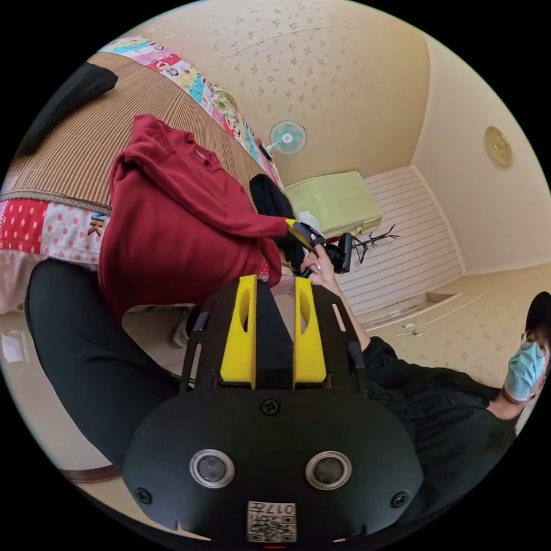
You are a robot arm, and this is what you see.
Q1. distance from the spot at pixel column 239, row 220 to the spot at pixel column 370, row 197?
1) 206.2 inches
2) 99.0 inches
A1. 2

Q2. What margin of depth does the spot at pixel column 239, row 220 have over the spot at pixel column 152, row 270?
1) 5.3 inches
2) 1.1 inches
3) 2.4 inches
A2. 1

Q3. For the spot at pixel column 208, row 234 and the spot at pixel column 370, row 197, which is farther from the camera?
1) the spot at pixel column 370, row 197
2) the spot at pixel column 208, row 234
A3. 1

